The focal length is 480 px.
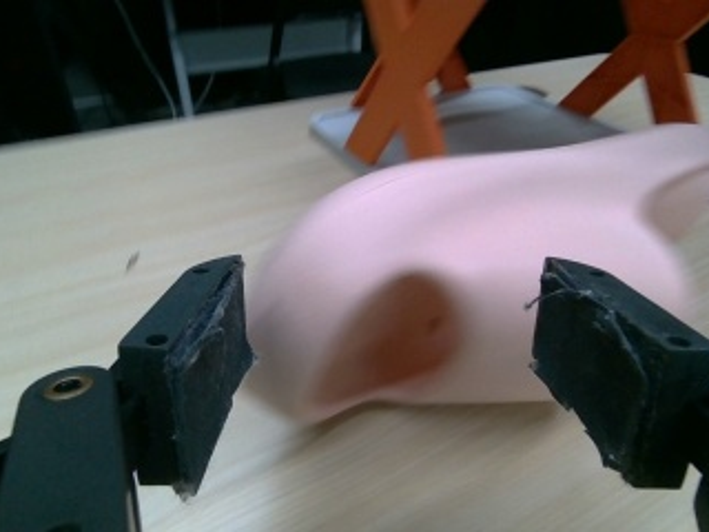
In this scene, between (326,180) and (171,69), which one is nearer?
(326,180)

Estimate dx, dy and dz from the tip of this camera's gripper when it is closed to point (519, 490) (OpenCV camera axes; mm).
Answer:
(51, 75, 62)

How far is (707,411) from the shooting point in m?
0.068

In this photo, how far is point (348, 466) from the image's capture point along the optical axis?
7.19 inches

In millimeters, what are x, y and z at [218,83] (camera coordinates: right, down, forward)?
(-583, -784, 2054)

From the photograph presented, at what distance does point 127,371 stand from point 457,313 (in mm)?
108

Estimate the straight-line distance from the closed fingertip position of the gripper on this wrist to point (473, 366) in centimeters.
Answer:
6.7

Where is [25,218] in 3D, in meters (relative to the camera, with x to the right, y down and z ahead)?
(-0.223, -0.032, 0.323)

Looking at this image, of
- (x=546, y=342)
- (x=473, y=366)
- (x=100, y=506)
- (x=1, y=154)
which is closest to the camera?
(x=100, y=506)

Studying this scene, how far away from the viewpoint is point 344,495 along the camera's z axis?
17.4cm

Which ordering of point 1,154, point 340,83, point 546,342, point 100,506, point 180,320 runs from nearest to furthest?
1. point 100,506
2. point 180,320
3. point 546,342
4. point 1,154
5. point 340,83

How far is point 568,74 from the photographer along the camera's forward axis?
23.77 inches

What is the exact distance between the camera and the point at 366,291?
0.145 meters

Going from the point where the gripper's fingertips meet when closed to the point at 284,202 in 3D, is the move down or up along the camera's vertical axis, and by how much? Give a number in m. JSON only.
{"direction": "up", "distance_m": 0.052}

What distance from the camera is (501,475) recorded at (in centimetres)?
18.0

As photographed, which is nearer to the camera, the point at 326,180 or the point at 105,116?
the point at 326,180

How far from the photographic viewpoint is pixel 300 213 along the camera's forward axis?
32.9 centimetres

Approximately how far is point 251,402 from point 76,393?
14.7 cm

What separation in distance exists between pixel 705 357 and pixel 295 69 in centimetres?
136.0

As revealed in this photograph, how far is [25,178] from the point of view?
0.370 meters

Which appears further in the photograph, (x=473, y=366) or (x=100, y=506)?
(x=473, y=366)

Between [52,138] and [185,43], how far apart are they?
0.601 meters

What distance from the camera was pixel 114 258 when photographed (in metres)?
0.287

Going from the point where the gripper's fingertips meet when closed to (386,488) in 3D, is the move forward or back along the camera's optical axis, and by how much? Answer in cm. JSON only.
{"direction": "forward", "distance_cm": 6.2}

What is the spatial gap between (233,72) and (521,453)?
214.7cm

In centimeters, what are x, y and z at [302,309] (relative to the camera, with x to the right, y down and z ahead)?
(-1.5, 1.3, 14.3)

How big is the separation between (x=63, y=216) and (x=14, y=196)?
0.057 metres
